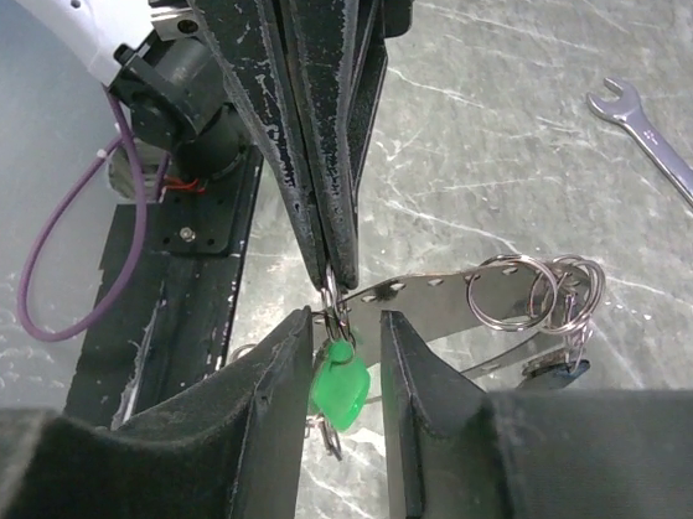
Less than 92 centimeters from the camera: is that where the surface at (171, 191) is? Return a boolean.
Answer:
True
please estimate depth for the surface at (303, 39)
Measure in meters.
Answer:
Around 0.113 meters
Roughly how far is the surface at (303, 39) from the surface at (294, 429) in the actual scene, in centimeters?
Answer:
Around 8.3 centimeters
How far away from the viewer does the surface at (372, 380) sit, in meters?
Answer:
Around 0.402 meters
